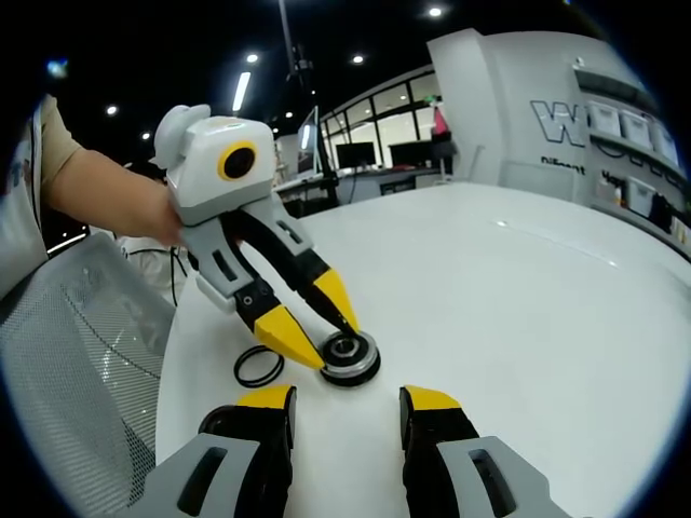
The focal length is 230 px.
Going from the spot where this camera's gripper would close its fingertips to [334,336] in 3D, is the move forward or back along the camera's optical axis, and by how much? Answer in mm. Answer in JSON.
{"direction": "forward", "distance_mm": 34}

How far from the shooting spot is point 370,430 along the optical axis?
109 millimetres

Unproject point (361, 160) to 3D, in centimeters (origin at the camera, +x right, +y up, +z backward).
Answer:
(14.7, 129.3, -234.8)

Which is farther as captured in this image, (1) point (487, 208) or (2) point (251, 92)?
(2) point (251, 92)

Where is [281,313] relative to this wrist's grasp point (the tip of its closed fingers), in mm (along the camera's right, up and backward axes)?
(-44, 39, -5)

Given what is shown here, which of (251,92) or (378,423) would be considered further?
(251,92)

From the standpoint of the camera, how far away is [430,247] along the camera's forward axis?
1.057 feet

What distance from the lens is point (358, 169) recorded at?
2.386 metres

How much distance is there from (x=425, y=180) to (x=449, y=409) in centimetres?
233.5

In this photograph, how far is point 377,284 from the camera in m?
0.253

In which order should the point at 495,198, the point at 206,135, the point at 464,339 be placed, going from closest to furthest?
the point at 206,135 → the point at 464,339 → the point at 495,198

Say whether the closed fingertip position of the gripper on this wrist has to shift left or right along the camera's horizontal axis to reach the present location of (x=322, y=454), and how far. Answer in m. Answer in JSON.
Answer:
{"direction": "left", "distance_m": 0.018}

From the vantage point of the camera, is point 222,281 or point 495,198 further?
point 495,198

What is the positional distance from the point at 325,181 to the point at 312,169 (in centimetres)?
6.8

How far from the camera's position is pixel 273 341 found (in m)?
0.125

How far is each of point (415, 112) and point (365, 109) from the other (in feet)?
3.655

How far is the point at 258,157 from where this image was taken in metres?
0.127

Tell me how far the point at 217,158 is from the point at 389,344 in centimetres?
17.5

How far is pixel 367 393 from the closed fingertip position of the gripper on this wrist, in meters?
0.019

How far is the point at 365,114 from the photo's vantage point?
3.414m

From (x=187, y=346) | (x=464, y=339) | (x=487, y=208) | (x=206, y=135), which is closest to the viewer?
(x=206, y=135)

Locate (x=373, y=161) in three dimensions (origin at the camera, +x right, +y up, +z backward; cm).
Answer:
(29.2, 133.3, -244.1)

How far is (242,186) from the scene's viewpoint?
0.133 meters

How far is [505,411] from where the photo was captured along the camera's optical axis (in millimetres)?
94

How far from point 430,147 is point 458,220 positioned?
2.125 meters

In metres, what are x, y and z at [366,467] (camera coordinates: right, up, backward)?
(0.010, -0.101, -0.087)

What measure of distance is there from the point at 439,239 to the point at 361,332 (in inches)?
10.05
